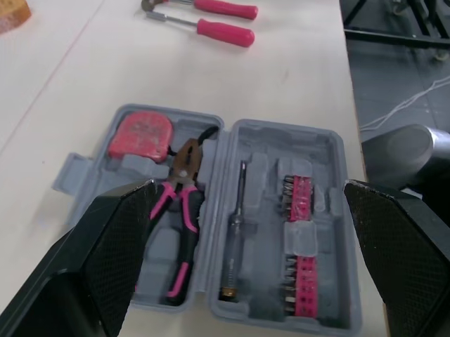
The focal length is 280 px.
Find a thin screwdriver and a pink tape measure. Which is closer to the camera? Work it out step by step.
Thin screwdriver: pixel (235, 232), depth ≈ 24.8 cm
Pink tape measure: pixel (141, 137), depth ≈ 28.7 cm
Depths: 24.8 < 28.7
Closer to the camera: thin screwdriver
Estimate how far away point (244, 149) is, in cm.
29.4
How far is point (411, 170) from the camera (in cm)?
40.1
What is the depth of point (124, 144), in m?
0.28
